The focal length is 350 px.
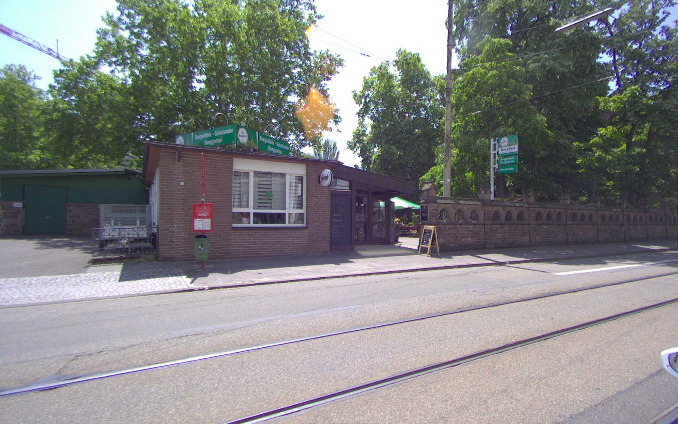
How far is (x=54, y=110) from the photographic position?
20260 mm

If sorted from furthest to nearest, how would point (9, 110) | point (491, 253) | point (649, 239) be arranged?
point (9, 110) > point (649, 239) > point (491, 253)

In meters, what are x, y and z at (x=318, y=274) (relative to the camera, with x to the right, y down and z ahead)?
(-0.59, 1.49, 9.03)

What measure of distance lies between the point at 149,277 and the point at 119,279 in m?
0.65

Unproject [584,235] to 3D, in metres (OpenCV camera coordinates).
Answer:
(14.58, 1.21, 20.89)

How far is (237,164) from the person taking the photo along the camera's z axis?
11.7 metres

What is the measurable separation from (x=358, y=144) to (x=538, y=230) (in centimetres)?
3026

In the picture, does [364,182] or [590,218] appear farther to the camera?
[590,218]

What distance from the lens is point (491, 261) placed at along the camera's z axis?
12476 millimetres

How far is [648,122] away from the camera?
85.7 ft

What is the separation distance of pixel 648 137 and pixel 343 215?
32.4 meters

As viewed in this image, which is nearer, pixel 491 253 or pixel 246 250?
pixel 246 250

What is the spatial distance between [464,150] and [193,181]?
13.7 m

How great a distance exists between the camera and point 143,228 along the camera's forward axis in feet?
37.3

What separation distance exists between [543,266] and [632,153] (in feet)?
69.1

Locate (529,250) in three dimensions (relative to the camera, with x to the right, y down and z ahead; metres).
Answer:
(8.25, 1.51, 15.26)

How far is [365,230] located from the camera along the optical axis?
52.2ft

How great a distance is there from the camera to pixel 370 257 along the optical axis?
11711 mm

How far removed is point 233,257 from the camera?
11.2m

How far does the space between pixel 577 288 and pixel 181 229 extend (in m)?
10.6

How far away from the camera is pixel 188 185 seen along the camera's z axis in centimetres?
1078

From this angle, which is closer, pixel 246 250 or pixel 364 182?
pixel 246 250

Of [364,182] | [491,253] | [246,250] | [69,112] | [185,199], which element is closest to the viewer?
[185,199]
